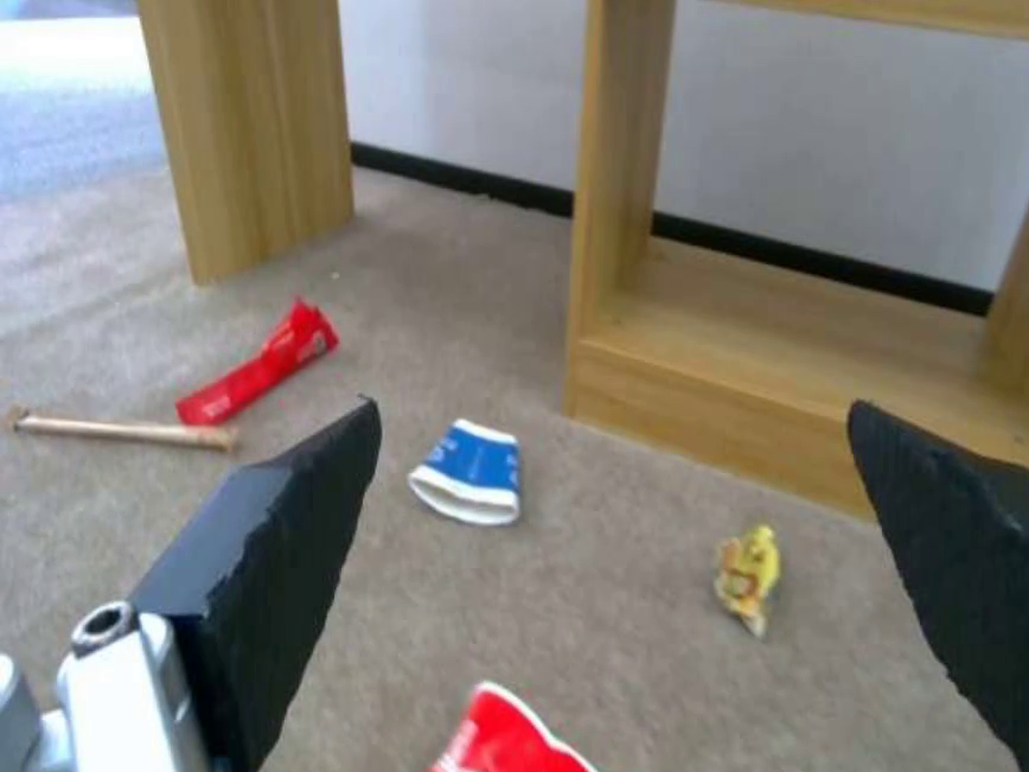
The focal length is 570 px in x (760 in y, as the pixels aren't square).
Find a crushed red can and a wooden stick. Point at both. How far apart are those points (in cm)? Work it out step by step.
Crushed red can: at (302, 338), depth ≈ 79.7 cm
Wooden stick: at (21, 421), depth ≈ 66.6 cm
Gap in the image plane ≈ 28.7 cm
Depth gap = 79.7 − 66.6 = 13.1 cm
Total distance = √(gap in the image plane² + depth gap²) = √(28.7² + 13.1²) = 31.5 cm
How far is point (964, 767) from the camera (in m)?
0.453
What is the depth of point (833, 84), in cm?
108.3
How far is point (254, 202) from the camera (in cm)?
101.7
